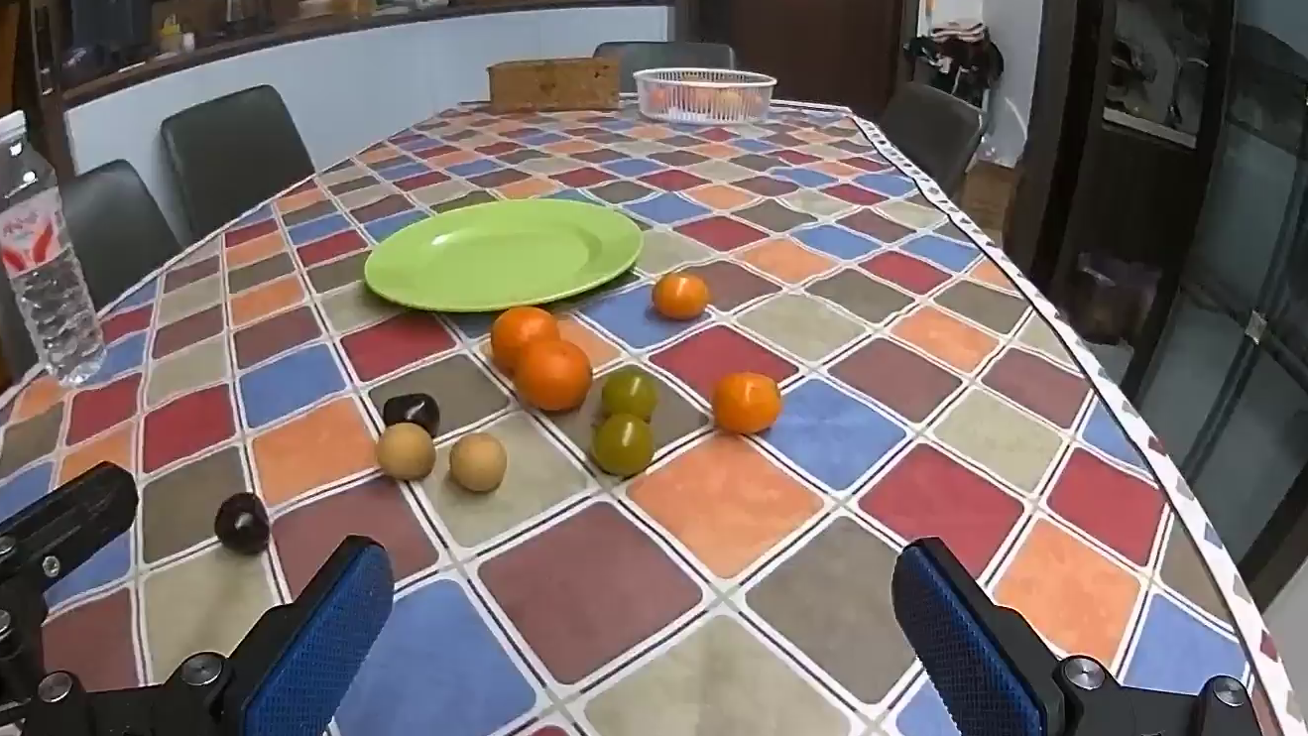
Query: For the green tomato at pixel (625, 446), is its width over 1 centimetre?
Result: yes
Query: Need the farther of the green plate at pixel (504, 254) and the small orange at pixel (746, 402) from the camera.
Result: the green plate
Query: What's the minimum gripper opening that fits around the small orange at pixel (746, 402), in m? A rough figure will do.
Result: 0.03 metres
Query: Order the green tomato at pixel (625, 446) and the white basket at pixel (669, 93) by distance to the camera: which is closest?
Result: the green tomato
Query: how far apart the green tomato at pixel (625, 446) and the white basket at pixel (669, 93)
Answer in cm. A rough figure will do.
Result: 86 centimetres
